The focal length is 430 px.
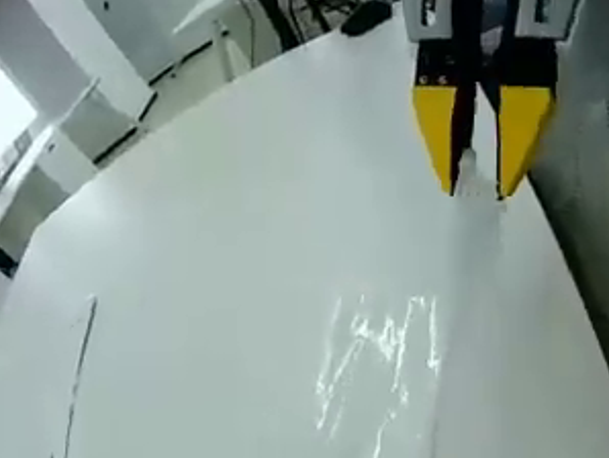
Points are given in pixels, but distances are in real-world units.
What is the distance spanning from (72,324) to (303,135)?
45.3cm

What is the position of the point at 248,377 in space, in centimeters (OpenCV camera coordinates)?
(-5.1, 12.0, 34.4)

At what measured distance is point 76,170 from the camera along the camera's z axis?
275.0cm

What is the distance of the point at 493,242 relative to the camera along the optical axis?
0.296 m

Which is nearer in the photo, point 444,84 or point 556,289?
point 444,84

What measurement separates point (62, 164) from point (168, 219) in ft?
8.501

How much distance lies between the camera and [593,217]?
0.247 metres

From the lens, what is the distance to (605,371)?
194mm

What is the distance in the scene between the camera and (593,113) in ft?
0.771

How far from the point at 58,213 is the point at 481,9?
118.1cm

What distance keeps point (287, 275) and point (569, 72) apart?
289 mm

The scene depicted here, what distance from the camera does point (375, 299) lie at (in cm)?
32.2

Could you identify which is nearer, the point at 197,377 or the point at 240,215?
the point at 197,377

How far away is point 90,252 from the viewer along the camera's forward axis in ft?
2.368

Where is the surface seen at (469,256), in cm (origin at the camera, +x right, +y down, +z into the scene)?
(12.0, 1.9, 30.0)

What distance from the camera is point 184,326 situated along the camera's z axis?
0.433 meters

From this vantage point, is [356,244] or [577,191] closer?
[577,191]

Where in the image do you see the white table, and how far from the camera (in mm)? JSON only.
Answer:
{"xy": [164, 299], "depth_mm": 485}

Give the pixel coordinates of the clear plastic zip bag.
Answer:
[393,360]
